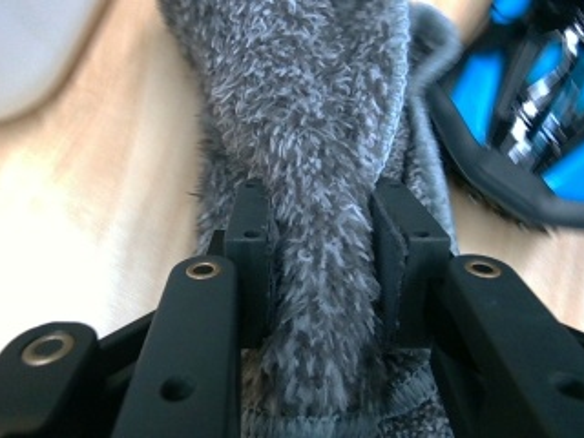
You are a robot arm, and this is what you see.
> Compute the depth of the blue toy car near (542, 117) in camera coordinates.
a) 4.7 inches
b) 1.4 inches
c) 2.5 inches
a) 4.7 inches
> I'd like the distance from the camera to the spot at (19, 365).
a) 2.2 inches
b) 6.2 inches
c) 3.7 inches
a) 2.2 inches
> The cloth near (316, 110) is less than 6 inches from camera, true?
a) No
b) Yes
b) Yes
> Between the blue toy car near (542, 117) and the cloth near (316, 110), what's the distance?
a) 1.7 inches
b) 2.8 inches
b) 2.8 inches
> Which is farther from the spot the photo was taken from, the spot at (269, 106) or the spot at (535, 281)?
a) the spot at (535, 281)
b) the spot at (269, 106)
a) the spot at (535, 281)
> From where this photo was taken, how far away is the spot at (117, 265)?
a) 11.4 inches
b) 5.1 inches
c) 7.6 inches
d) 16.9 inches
b) 5.1 inches
